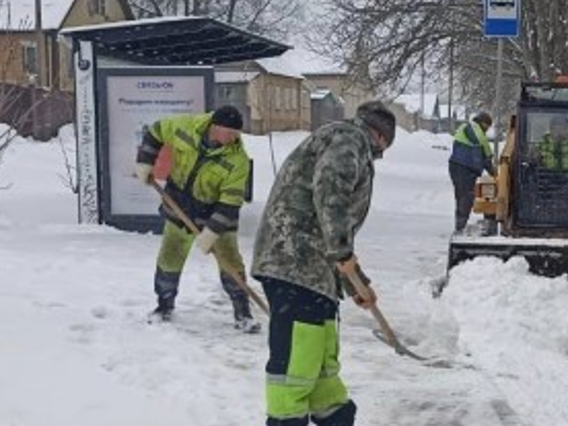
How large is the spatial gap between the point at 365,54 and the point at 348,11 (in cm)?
94

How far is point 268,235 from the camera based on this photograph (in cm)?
433

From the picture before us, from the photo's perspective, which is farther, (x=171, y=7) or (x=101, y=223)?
(x=171, y=7)

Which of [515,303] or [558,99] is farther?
[558,99]

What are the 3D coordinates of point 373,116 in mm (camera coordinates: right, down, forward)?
(412, -445, 4423)

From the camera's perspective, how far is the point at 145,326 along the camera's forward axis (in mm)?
6715

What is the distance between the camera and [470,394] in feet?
17.8

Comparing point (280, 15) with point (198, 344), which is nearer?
point (198, 344)

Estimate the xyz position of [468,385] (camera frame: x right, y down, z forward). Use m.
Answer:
(1.06, 0.99, 5.58)

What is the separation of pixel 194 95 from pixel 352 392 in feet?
18.8

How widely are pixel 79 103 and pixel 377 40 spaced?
9923 mm

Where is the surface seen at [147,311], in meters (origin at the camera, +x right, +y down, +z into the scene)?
(-0.98, 0.71, 7.14)

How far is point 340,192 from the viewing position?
4164 mm

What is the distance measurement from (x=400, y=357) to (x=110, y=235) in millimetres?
4920

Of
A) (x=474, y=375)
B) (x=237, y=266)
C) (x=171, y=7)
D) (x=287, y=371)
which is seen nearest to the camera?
(x=287, y=371)

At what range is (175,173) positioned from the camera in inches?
262

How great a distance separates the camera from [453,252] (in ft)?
27.5

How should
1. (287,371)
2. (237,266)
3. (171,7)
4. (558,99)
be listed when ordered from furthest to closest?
(171,7) > (558,99) > (237,266) > (287,371)

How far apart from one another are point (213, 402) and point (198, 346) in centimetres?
117

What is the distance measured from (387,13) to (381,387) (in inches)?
558

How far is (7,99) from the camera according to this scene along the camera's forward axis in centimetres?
1411

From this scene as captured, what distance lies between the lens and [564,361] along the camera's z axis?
6.29 meters

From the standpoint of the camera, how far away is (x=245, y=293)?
6671 millimetres
